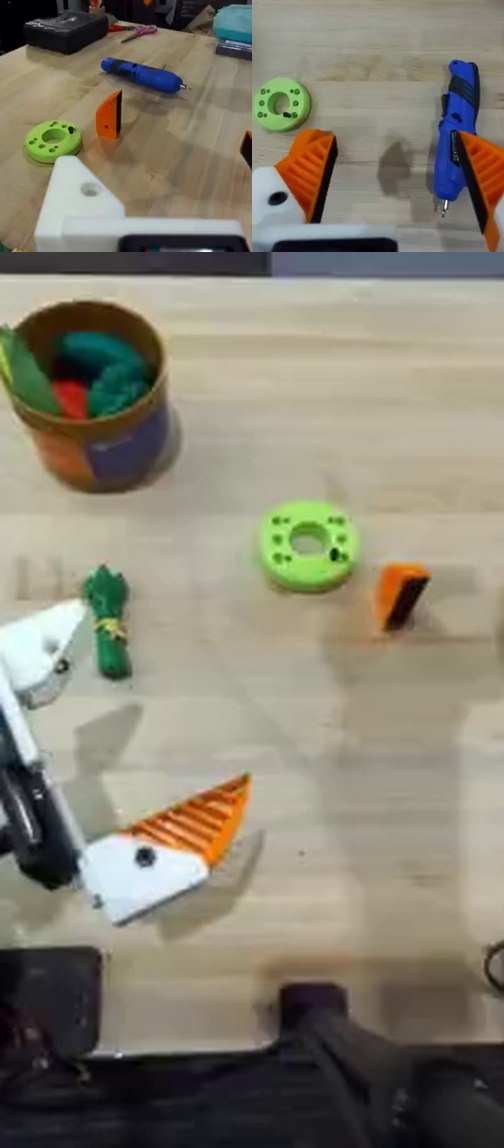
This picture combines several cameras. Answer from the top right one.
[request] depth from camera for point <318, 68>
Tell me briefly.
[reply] The depth is 438 millimetres.
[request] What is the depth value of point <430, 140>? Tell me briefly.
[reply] I'd estimate 395 millimetres.
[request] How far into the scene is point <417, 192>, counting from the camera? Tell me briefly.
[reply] About 386 millimetres.
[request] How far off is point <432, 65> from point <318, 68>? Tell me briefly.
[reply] It's about 190 millimetres.
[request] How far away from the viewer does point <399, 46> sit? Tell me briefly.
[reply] I'd say 423 millimetres.
